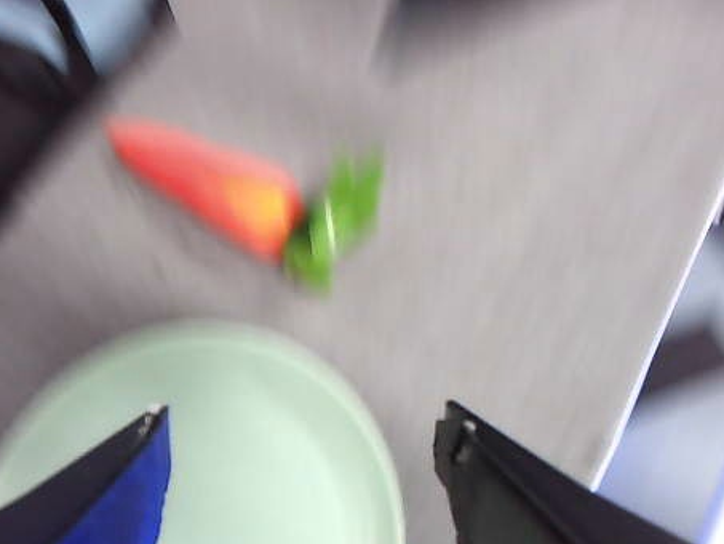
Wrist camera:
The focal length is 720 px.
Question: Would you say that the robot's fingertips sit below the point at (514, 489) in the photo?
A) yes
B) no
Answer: B

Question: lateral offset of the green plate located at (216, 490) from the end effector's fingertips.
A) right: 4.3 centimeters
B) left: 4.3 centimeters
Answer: B

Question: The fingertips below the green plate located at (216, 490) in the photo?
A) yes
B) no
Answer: B

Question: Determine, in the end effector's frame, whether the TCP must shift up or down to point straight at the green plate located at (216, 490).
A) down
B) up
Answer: A

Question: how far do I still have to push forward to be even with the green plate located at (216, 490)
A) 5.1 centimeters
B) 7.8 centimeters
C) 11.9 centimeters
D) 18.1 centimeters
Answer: D

